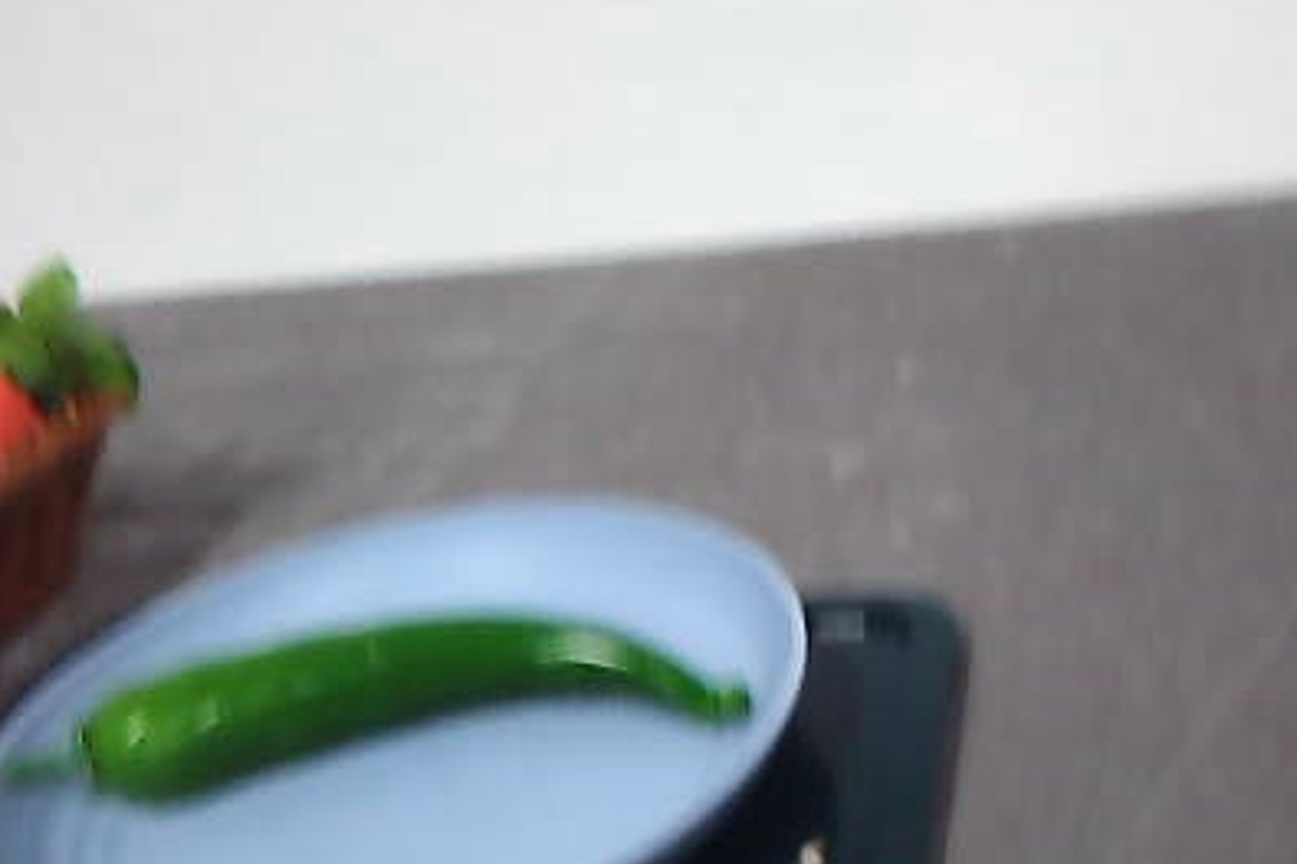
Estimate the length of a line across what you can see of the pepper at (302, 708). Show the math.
Physical span ≈ 14.6 cm
Endpoints: (77, 740), (675, 657)
Span in the image = sqrt((675 - 77)^2 + (740 - 657)^2) = 604 px
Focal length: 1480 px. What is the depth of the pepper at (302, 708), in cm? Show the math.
Distance from the camera = focal length * physical span / span in the image = 1480 * 14.6 / 604 = 35.8 cm
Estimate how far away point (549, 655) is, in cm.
37.8
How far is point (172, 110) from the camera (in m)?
0.74
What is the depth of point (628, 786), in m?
0.35
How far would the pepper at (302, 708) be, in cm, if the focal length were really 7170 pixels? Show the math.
Distance from the camera = focal length * physical span / span in the image = 7170 * 14.6 / 604 = 173.3 cm
